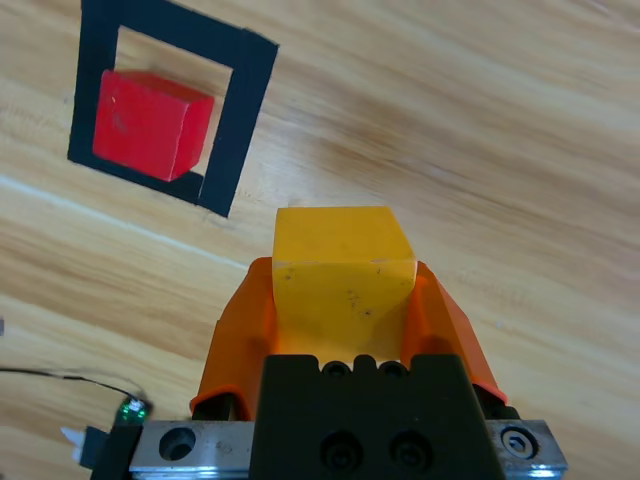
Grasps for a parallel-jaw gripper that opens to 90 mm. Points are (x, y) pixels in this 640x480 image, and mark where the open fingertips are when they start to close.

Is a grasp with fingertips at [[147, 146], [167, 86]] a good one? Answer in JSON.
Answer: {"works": false, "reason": "too_narrow"}

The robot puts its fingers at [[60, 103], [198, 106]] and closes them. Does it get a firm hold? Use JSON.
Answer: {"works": false, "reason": "finger_hits_object"}

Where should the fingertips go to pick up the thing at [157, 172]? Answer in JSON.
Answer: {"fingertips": [[88, 107], [241, 148]]}

